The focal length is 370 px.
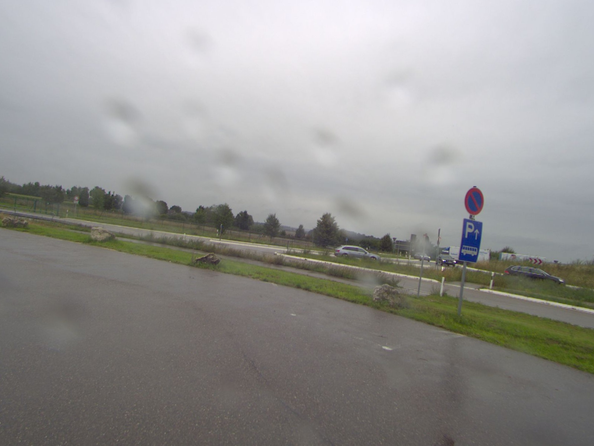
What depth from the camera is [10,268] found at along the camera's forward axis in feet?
24.1

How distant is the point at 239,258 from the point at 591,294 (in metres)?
23.4

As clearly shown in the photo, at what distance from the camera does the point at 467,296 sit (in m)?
21.4

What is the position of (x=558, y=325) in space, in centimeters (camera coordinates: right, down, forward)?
(1041, 395, 1480)

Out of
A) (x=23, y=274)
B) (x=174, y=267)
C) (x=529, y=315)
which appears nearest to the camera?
(x=23, y=274)

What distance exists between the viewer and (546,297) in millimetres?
22402

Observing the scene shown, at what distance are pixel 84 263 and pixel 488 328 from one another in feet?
31.0

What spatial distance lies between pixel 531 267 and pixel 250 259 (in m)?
31.6

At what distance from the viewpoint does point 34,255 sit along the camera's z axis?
9337mm

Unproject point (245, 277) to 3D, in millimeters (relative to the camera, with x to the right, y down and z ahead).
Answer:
(-1458, 1478, 10220)

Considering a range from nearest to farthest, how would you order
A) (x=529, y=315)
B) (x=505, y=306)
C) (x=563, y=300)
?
(x=529, y=315), (x=505, y=306), (x=563, y=300)

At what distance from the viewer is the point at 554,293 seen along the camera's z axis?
25468 mm

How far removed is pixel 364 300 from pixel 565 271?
39.4 m

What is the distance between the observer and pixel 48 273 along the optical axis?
7300 mm

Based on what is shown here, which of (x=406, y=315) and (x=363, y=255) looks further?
(x=363, y=255)

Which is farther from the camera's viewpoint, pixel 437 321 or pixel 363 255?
pixel 363 255

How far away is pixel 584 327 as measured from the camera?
15201 millimetres

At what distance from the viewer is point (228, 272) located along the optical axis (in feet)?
35.5

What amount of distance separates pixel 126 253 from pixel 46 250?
7.41ft

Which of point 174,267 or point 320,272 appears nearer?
point 174,267

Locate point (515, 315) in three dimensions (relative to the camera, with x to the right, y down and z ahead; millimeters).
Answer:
(9705, 3968, 16461)

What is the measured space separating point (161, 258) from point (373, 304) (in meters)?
7.32

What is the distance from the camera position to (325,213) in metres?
59.0
